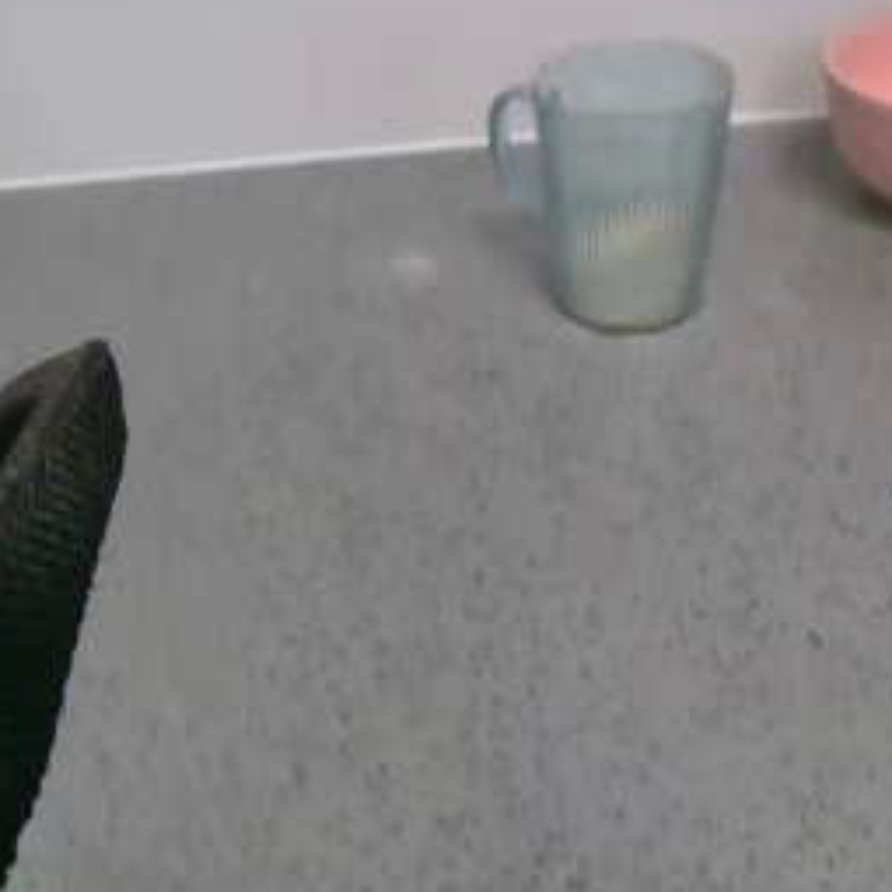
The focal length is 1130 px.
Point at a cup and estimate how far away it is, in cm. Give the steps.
Position in the image: (617, 183)
Endpoints: (610, 43), (610, 330)
Size in the image = 330 - 43 = 287 px
Physical size ≈ 13.0 cm
Depth = focal length · physical size / size in the image = 1130 · 13.0 / 287 = 51.2 cm
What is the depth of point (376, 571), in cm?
41.3
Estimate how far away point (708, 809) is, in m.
0.326
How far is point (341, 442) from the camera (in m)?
0.473
